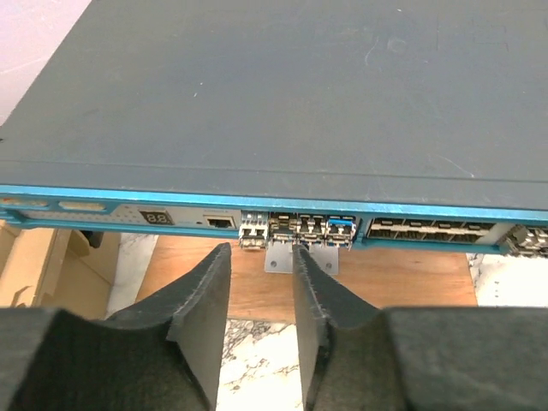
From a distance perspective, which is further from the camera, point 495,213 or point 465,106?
point 465,106

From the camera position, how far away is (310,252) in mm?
459

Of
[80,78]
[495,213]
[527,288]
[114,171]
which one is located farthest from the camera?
[527,288]

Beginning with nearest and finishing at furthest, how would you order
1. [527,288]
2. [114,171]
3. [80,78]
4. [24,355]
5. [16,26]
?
[24,355]
[114,171]
[80,78]
[16,26]
[527,288]

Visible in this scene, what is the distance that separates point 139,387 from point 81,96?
8.00 inches

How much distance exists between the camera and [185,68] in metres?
0.216

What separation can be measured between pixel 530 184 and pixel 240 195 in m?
0.137

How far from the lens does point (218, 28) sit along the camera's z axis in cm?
23.8

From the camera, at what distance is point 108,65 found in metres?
0.222

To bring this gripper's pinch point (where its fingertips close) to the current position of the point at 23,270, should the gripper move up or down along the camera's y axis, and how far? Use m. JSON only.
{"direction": "down", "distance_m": 0.035}

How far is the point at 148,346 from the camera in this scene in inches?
2.38

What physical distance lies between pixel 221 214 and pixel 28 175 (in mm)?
104

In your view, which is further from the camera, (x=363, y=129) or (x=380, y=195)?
(x=363, y=129)

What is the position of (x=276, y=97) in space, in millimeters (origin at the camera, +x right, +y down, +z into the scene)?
(0, -66, 197)

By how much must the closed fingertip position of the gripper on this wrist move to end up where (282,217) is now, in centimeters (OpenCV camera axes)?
(1.0, -1.5, 2.5)

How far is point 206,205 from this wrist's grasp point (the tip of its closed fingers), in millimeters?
37

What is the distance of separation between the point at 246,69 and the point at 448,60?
12.6cm

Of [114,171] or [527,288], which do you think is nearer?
[114,171]

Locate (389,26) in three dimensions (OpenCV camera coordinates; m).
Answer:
(0.077, -0.126, 0.229)

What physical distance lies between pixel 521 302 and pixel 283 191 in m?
0.416

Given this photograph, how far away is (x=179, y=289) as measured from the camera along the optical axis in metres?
0.094

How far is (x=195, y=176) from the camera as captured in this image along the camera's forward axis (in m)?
0.169

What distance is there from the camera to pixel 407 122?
0.595 ft

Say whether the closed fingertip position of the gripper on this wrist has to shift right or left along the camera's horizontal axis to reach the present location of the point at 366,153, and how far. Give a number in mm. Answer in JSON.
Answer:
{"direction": "right", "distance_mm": 53}

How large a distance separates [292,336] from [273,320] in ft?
0.101

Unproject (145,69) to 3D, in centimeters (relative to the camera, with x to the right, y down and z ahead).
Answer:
(-8.5, -9.1, 21.7)

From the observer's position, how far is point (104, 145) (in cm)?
18.4
